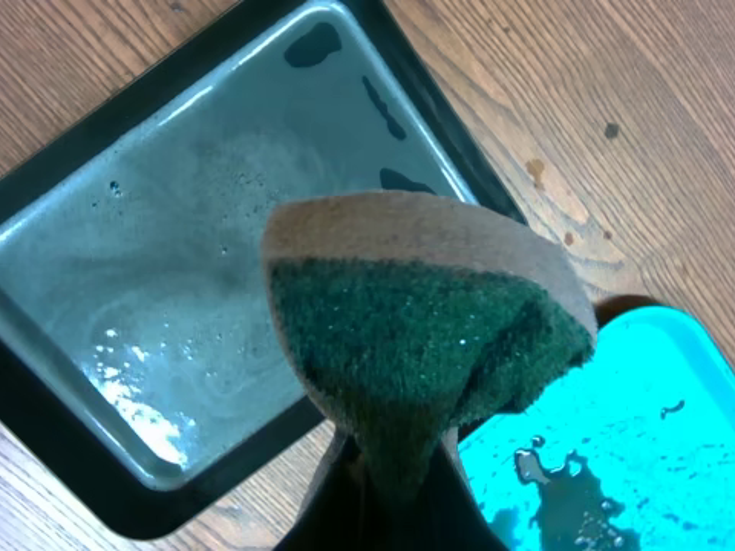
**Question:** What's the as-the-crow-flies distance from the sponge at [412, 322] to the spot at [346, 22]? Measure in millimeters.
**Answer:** Just about 241 millimeters.

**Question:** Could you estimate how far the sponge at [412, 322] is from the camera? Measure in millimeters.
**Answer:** It's roughly 72 millimeters from the lens.

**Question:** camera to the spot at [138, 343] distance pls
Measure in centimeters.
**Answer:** Roughly 28 centimeters from the viewpoint.

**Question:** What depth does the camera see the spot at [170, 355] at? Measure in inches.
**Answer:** Around 11 inches.

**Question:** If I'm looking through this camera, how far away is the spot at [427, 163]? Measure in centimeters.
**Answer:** I'd estimate 28 centimeters.

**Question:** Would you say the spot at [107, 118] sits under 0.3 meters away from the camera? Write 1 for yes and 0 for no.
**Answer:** 1

